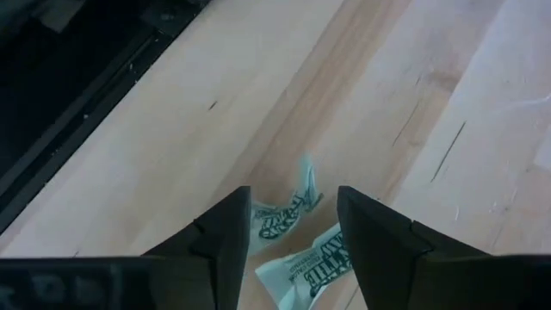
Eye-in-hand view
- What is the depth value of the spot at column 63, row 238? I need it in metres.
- 0.127 meters.
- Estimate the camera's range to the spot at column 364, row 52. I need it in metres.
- 0.150 meters.
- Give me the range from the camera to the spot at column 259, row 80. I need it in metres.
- 0.147 meters.
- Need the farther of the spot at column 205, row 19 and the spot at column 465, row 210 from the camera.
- The spot at column 205, row 19.
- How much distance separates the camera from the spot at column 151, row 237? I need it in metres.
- 0.126 meters.
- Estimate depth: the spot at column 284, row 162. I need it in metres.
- 0.134 meters.
